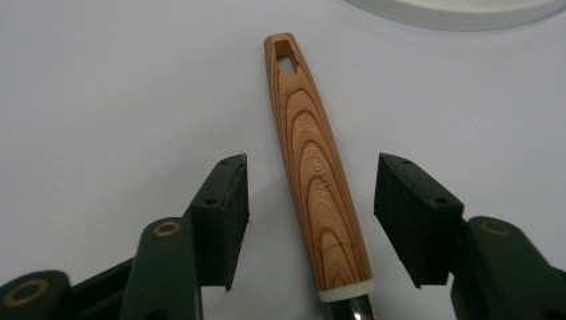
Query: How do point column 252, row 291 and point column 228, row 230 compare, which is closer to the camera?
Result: Point column 228, row 230.
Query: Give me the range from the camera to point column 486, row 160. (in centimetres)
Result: Estimated at 13.1 cm.
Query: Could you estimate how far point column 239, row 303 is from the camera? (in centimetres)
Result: 11.4 cm.
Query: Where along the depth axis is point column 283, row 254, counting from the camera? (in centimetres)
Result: 12.0 cm or so.
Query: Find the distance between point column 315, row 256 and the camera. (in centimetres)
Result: 10.2 cm or so.
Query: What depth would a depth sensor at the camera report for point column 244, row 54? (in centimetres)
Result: Looks like 15.3 cm.
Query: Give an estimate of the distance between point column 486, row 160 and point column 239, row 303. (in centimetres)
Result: approx 12.5 cm
